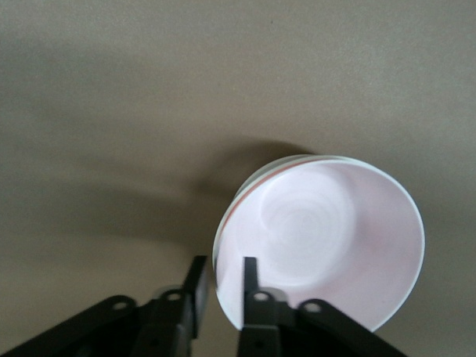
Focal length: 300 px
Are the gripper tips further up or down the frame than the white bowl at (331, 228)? Down.
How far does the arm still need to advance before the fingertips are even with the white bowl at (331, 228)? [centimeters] 3.9
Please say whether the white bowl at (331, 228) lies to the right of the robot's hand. Yes.
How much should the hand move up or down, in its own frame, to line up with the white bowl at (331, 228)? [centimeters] 2.2 up
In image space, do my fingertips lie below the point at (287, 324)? No.
